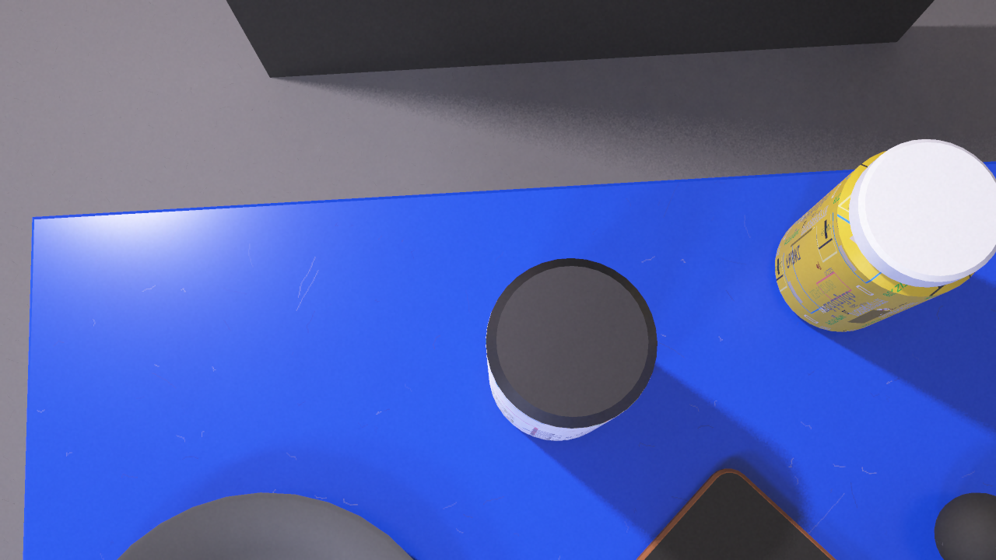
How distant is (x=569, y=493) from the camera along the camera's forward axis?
50.6 centimetres

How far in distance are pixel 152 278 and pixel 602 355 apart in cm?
25.2

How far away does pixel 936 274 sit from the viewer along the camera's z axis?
0.400m

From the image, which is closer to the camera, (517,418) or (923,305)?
(517,418)

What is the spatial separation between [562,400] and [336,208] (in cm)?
19.5

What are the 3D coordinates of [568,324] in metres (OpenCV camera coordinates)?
(0.027, 0.017, 0.399)

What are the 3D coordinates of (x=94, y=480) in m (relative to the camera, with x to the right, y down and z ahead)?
(-0.196, 0.097, 0.508)

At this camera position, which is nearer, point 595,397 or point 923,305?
point 595,397

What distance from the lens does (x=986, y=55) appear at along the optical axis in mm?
1227

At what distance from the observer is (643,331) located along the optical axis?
398mm

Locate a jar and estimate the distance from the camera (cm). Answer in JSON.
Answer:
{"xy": [889, 236], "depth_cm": 40.3}

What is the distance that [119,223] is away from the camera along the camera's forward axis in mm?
533

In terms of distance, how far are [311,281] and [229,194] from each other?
0.710 m

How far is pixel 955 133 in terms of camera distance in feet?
3.967

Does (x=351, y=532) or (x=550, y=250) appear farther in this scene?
(x=550, y=250)

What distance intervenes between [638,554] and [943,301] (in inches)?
7.83

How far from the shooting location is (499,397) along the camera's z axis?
1.448ft

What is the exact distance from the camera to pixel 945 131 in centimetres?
120.9
